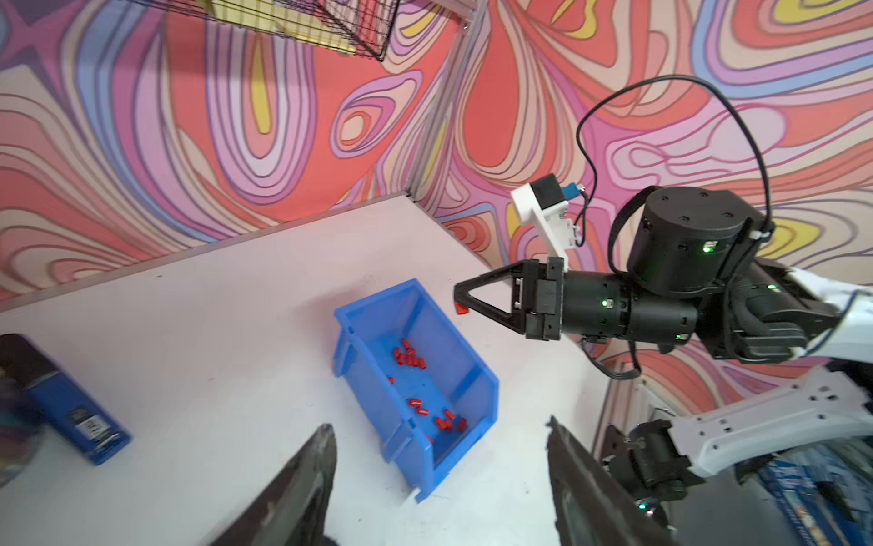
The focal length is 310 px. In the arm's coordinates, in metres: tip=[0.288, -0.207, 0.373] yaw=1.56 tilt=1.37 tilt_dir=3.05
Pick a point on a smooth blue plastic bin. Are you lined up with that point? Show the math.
Smooth blue plastic bin: at (398, 313)
Spot straight below the gripper: below the image
Error right in the image: about 0.050 m
Error up in the image: about 0.327 m
Image right, in the arm's axes = (cos(yaw), sin(yaw)) = (cos(1.56), sin(1.56)) = (0.011, 1.000)
Image up, in the arm's axes = (-sin(yaw), cos(yaw)) = (-1.000, 0.011)
Move = error right * image right + error up * image up = 0.050 * (0.011, 1.000) + 0.327 * (-1.000, 0.011) = (-0.326, 0.054) m
Target = tip + move = (0.288, -0.207) + (-0.326, 0.054) = (-0.038, -0.153) m
Length of the move = sqrt((-0.326)^2 + 0.054^2) = 0.330 m
Lined up (within 0.02 m)? 0.330 >= 0.02, so no
